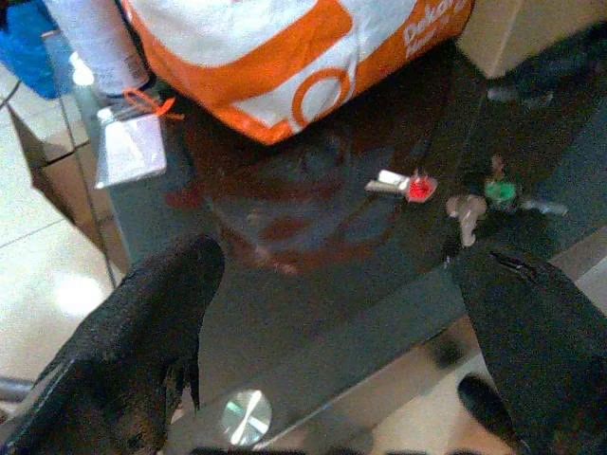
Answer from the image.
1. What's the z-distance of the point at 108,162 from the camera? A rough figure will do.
34 cm
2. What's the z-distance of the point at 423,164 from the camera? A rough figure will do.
32 cm
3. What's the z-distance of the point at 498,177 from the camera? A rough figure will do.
30 cm
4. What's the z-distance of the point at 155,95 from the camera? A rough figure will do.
38 cm
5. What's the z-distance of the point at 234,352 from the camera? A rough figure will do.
25 cm
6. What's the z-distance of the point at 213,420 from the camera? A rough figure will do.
23 cm
